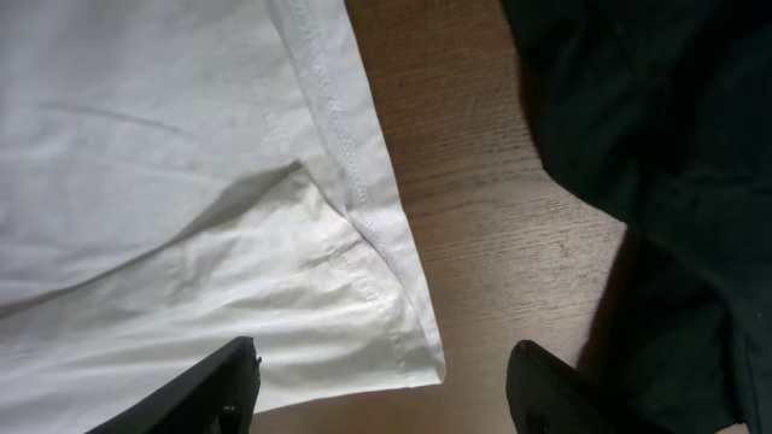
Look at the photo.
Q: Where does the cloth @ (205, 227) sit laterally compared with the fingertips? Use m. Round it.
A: left 0.09m
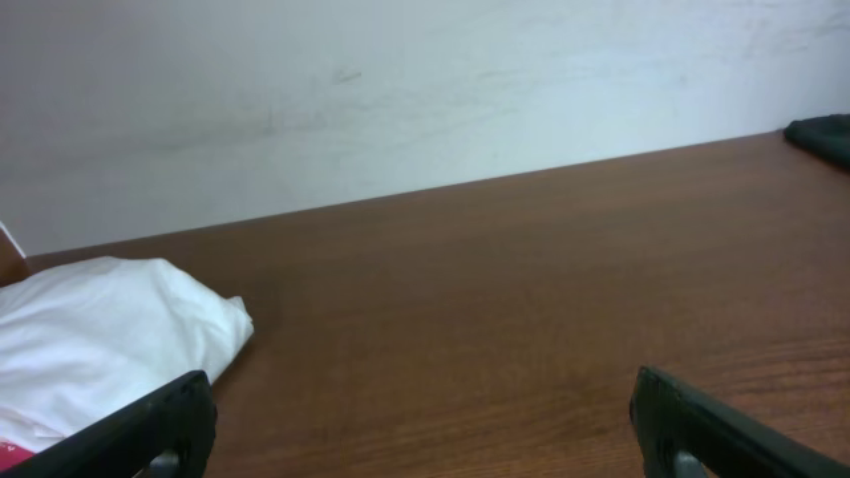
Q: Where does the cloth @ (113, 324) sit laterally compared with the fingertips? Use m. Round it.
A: left 0.23m
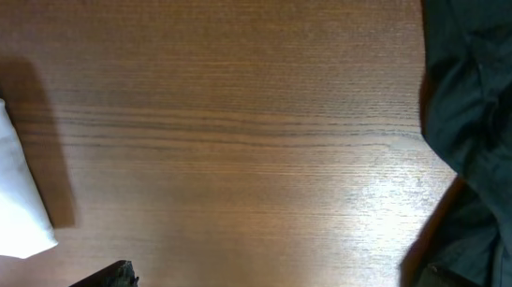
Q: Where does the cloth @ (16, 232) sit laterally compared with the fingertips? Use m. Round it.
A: left 0.25m
